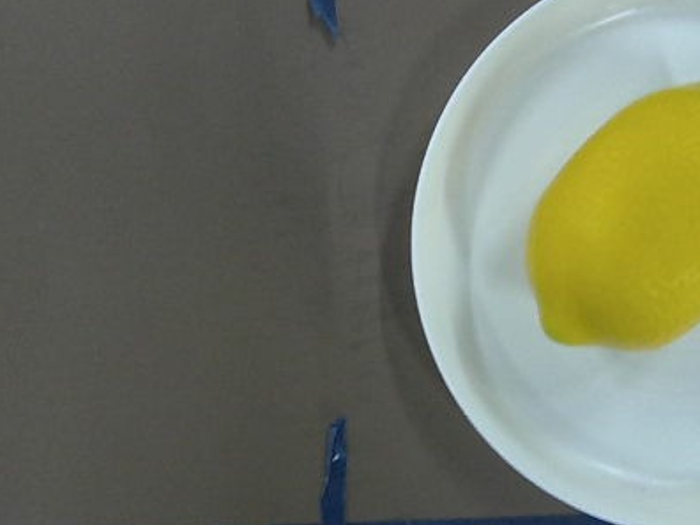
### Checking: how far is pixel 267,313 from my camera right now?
0.292m

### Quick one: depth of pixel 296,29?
0.292m

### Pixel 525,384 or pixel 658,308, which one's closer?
Pixel 658,308

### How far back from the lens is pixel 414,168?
0.288m

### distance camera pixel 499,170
0.279m

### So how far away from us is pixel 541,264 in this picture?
0.246m

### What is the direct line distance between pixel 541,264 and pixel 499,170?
0.047m

